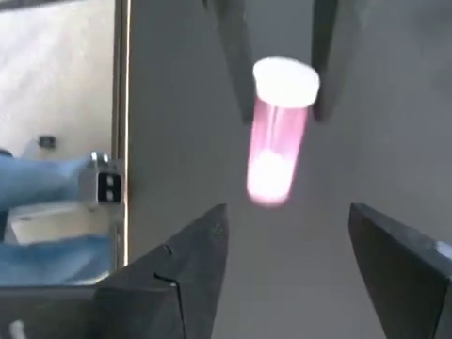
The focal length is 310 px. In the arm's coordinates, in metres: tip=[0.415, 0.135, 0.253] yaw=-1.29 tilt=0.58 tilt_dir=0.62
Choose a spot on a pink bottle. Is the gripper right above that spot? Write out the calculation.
Pink bottle: at (286, 80)
Spot straight below the gripper: (323, 224)
Error right in the picture ~ -0.002 m
Error up in the picture ~ 0.053 m
Picture right, in the arm's axes = (cos(yaw), sin(yaw)) = (cos(-1.29), sin(-1.29)) = (0.277, -0.961)
Picture up, in the arm's axes = (-sin(yaw), cos(yaw)) = (0.961, 0.277)
Move = error right * picture right + error up * picture up = -0.002 * (0.277, -0.961) + 0.053 * (0.961, 0.277) = (0.050, 0.017) m
Goal = tip + move = (0.415, 0.135) + (0.050, 0.017) = (0.465, 0.152) m
Length of the move = sqrt(0.050**2 + 0.017**2) = 0.053 m
Lined up (within 0.02 m)? 0.053 >= 0.02, so no
